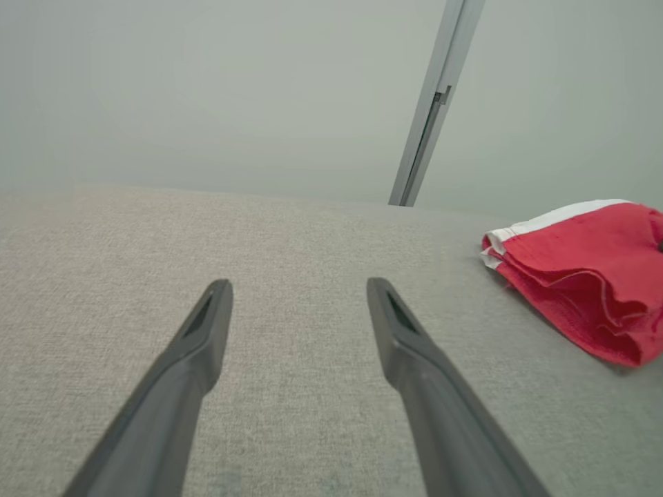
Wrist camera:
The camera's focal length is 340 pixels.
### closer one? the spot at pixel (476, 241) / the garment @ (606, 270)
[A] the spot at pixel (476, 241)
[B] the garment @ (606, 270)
[B] the garment @ (606, 270)

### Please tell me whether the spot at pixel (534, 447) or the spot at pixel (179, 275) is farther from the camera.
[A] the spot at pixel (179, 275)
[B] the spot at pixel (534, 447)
[A] the spot at pixel (179, 275)

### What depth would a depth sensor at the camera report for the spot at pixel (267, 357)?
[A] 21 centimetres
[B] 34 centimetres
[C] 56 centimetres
[A] 21 centimetres

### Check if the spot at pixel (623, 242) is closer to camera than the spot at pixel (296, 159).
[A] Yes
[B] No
[A] Yes

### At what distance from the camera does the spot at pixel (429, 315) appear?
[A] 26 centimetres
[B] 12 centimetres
[A] 26 centimetres

